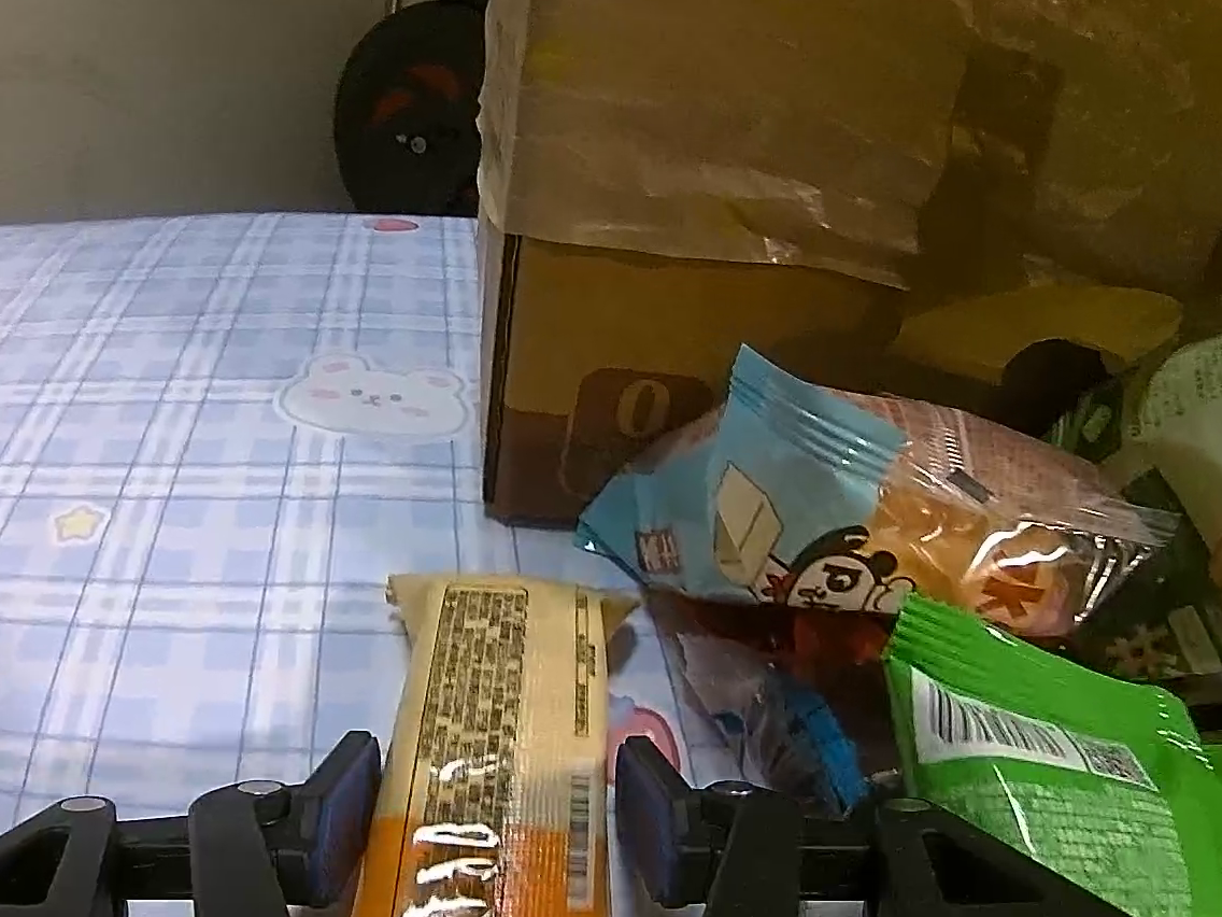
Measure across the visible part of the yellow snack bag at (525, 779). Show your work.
Physical size ≈ 3.7 cm
Edges: (385, 771), (605, 784)
Apparent size = √((605 - 385)² + (784 - 771)²) = 220 px
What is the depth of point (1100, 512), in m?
0.13
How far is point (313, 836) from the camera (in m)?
0.10
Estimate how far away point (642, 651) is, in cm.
19.2
